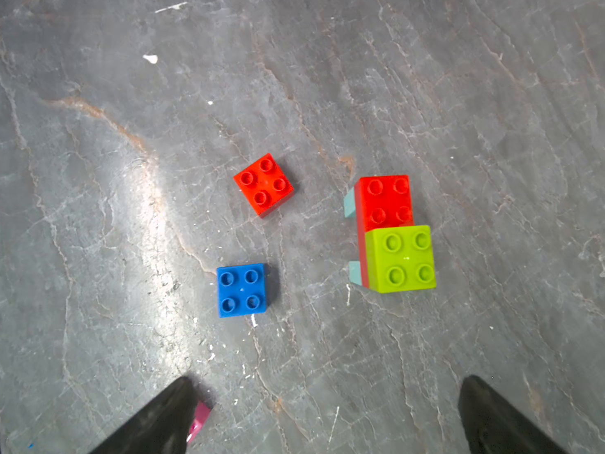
Query: I wonder if the spot at [525, 194] is further away from the camera than the giraffe at [384, 201].
Result: yep
Query: Measure the straight-line distance from the spot at [378, 140] to the giraffe at [384, 201].
Result: I get 0.084 metres.
Query: Would the spot at [362, 26] be more than 0.1 metres from the camera in this shot?
Result: yep
Query: The spot at [461, 139] is less than 0.29 metres from camera, true?
Result: yep
